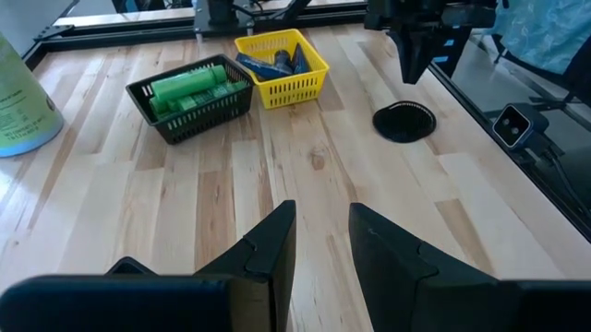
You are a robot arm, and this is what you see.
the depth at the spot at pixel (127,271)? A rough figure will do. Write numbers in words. Twenty-four centimetres.
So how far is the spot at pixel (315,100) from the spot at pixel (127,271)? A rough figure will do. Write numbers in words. Thirty-five centimetres.
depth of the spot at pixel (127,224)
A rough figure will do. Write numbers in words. Thirty-three centimetres.
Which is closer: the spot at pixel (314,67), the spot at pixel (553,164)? The spot at pixel (553,164).
